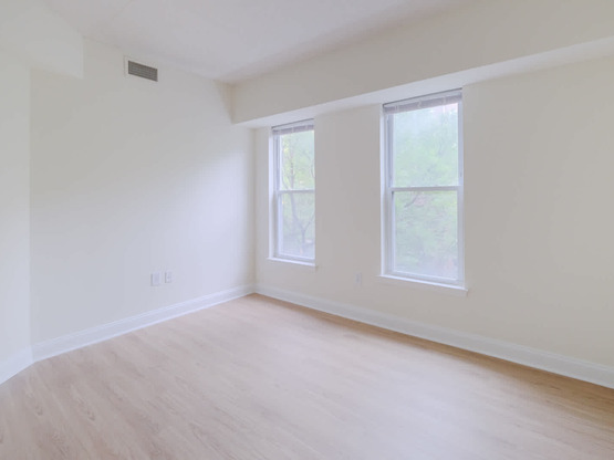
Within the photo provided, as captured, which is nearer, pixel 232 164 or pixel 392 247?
pixel 392 247

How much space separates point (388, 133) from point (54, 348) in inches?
146

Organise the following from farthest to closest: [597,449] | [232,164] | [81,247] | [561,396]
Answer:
[232,164] > [81,247] > [561,396] > [597,449]

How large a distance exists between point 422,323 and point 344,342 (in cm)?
78

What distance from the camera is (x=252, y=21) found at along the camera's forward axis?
2847 millimetres

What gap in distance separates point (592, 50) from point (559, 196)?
3.27ft

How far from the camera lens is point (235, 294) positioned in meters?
4.62

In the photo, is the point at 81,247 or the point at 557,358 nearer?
the point at 557,358

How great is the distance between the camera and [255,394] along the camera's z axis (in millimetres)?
2318

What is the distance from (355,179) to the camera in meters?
3.71

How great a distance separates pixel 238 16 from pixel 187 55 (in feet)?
3.29

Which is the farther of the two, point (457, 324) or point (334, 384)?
point (457, 324)

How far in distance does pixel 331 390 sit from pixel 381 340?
3.33 feet

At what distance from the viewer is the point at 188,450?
180cm

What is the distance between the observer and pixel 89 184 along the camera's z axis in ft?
10.4

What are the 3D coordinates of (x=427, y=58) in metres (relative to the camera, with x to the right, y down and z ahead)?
(1.01, -1.43, 2.79)

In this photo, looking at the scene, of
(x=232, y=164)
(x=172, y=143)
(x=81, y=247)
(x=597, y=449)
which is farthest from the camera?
(x=232, y=164)

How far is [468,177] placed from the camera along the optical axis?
2.93 m

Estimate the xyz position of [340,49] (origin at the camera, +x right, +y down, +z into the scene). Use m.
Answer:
(0.33, -1.80, 3.35)

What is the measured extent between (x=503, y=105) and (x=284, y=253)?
3.05 metres

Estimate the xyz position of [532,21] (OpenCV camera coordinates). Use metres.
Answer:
(1.57, -1.45, 2.31)

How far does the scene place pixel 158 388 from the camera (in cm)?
241

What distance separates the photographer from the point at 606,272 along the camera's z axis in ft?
7.67
